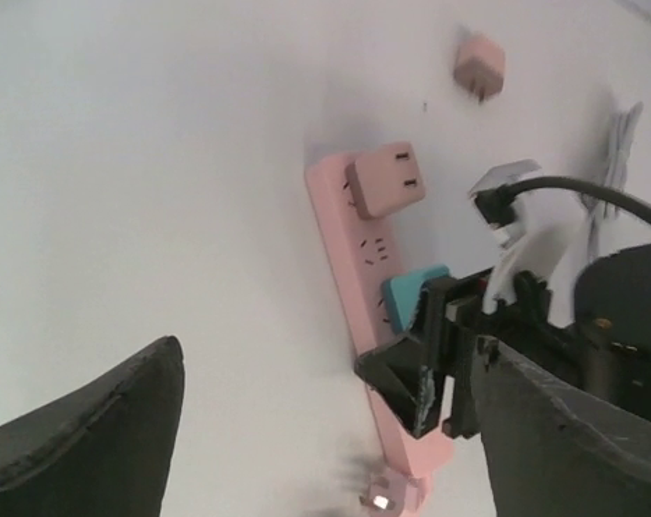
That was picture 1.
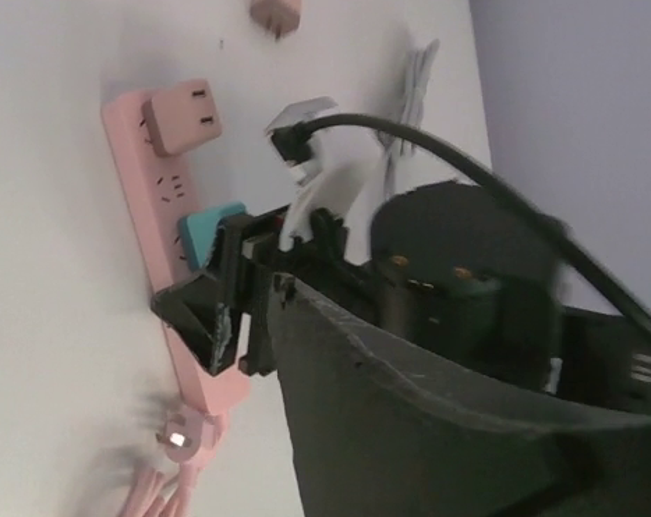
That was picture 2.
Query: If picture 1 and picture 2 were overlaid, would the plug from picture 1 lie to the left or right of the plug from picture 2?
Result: right
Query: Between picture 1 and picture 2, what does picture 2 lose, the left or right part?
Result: left
